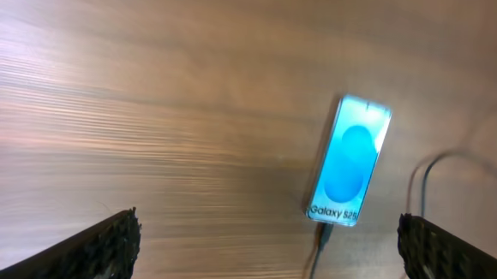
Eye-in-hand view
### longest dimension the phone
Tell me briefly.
From one end to the other, the phone is roughly 5.9 inches.

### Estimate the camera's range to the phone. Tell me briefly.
Measured from the camera, the phone is 12.6 inches away.

